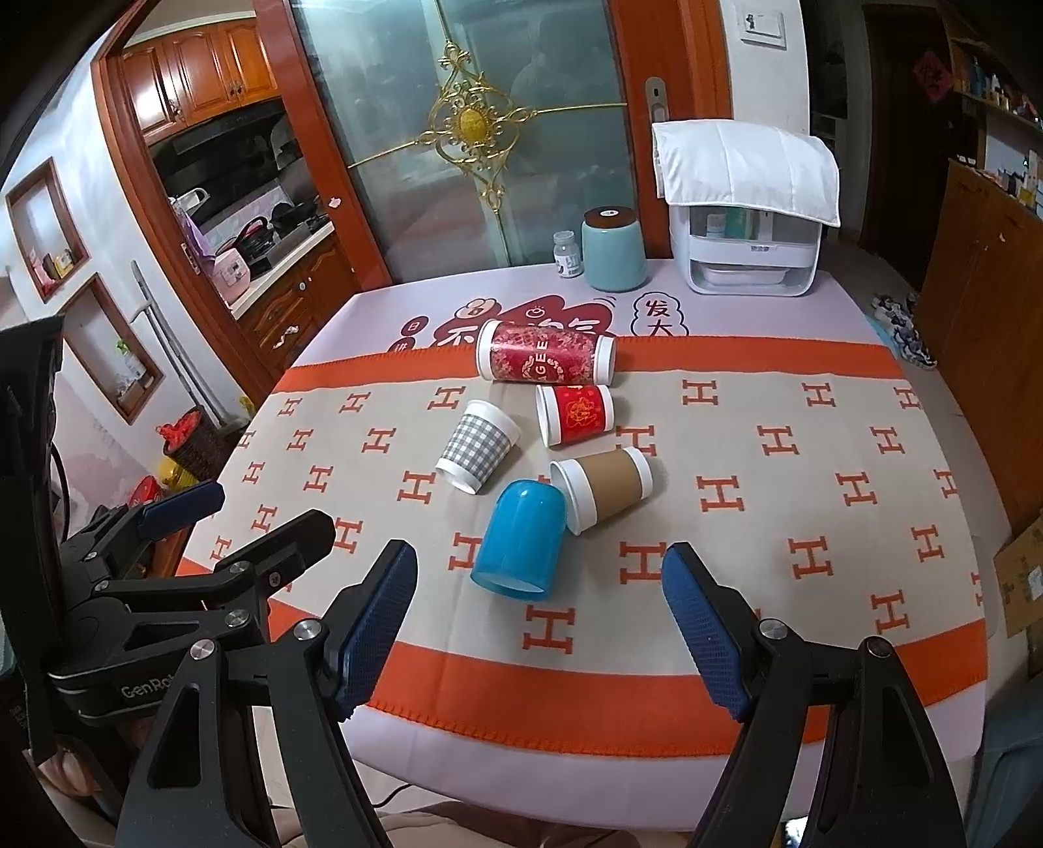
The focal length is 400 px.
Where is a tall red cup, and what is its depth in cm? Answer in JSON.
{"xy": [546, 361], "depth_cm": 48.5}
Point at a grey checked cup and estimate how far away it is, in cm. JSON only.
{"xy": [478, 445], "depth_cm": 41.7}
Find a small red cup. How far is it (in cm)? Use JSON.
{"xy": [575, 415], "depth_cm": 42.5}
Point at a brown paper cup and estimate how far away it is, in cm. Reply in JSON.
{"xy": [603, 490], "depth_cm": 35.5}
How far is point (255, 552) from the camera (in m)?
0.107
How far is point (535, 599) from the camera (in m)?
0.357
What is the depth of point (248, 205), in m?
1.507
